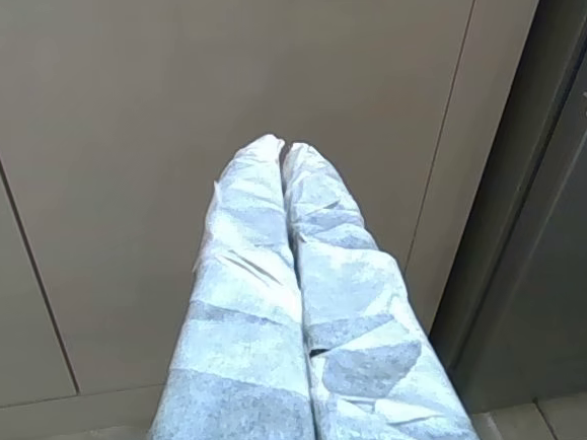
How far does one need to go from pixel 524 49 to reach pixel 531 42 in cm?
1.2

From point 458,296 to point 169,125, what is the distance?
527 millimetres

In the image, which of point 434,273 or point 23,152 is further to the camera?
point 434,273

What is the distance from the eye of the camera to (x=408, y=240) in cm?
85.6

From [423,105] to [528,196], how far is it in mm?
196

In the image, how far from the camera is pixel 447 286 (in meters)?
0.994

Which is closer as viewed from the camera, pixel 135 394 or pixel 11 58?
pixel 11 58

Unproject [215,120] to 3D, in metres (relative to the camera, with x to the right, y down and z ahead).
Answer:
(-0.076, -0.096, 0.626)

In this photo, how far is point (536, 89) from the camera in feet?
2.302

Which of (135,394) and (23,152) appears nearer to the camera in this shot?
(23,152)

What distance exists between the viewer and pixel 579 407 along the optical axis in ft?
3.752

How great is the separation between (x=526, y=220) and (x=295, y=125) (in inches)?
12.45

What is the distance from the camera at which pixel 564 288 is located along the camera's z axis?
2.773 ft

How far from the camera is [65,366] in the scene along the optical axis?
85.9 cm

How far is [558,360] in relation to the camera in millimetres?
996

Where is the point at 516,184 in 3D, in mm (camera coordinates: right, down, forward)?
(253, -42, 787)

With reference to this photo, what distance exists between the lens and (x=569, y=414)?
113.5 centimetres

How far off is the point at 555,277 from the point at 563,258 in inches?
1.57

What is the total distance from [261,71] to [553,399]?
827mm

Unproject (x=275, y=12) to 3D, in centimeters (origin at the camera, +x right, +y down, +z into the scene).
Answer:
(-1.7, -17.7, 56.0)

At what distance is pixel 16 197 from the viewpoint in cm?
62.7
